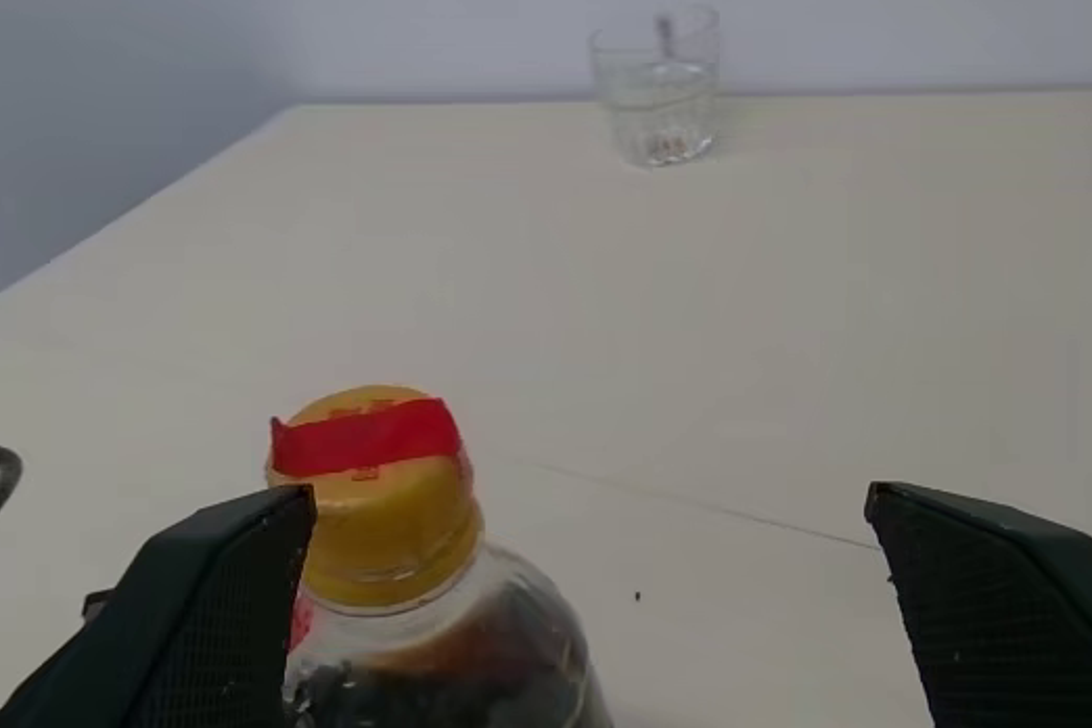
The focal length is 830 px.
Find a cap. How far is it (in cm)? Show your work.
Pixel: (381, 457)
Opposite edges: (340, 394), (414, 599)
Size in the image = sqrt((414 - 340)^2 + (599 - 394)^2) = 218 px
Actual size: about 3.4 cm
Distance = focal length * actual size / size in the image = 830 * 3.4 / 218 = 12.9 cm
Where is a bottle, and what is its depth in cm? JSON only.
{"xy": [442, 687], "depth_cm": 14.7}
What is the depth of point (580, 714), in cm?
17.2
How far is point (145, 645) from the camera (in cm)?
6.3
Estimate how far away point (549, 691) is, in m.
0.159
